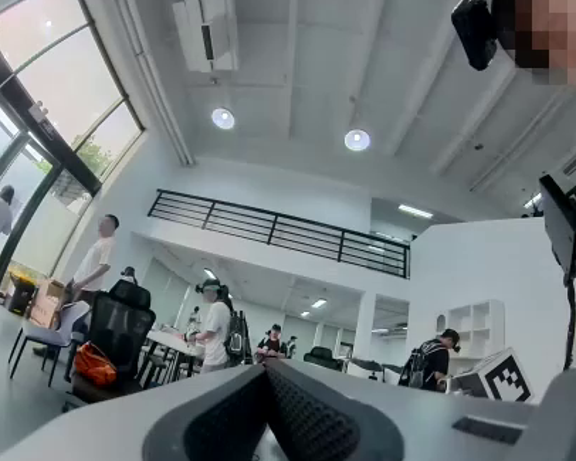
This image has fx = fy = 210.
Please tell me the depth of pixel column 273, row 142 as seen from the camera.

Pixel column 273, row 142 sits about 19.4 ft away.

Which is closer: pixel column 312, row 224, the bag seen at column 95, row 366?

That would be the bag seen at column 95, row 366.

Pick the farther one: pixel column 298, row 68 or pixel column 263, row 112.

That would be pixel column 263, row 112.

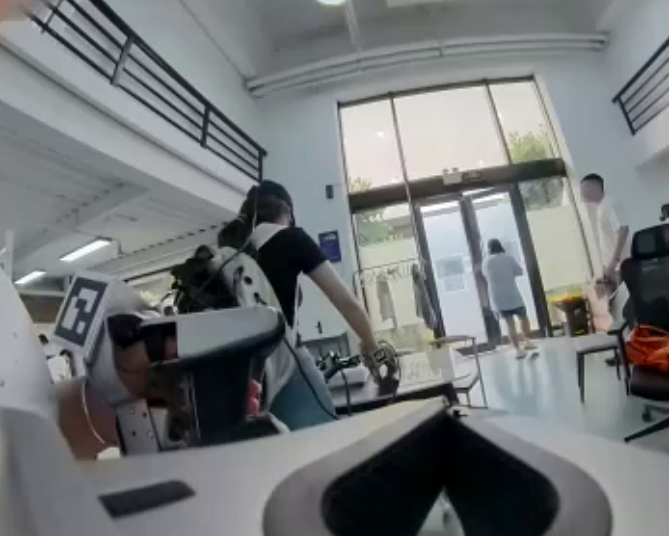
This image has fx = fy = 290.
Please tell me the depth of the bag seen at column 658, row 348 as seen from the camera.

The bag seen at column 658, row 348 sits about 2.6 ft away.

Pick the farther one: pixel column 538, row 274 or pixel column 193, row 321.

That would be pixel column 538, row 274.

